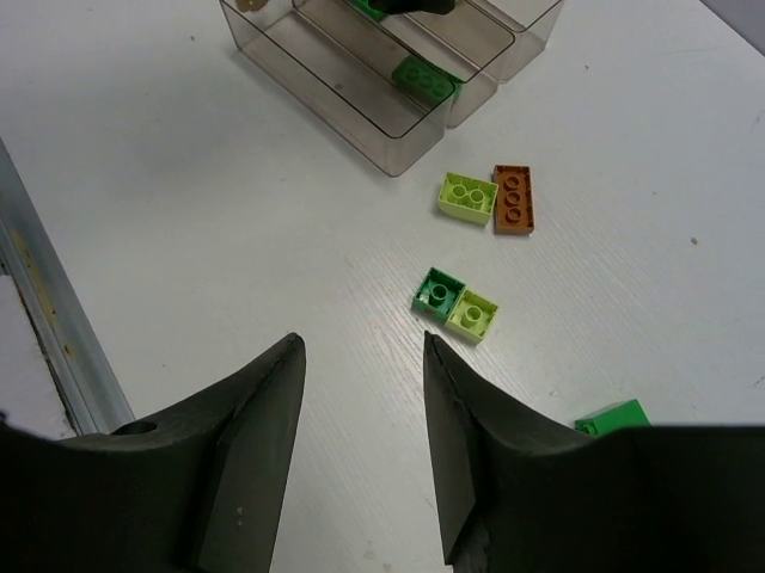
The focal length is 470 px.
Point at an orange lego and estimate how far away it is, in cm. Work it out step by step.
Pixel: (514, 214)
Edges: (498, 199), (531, 198)
Apparent size = sqrt((531 - 498)**2 + (199 - 198)**2) = 33 px
Actual size ~ 3.0 cm
Distance = focal length * actual size / apparent size = 470 * 3.0 / 33 = 42.7 cm
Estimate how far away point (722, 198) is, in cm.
43.1
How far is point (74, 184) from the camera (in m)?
0.430
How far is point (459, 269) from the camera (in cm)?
40.5
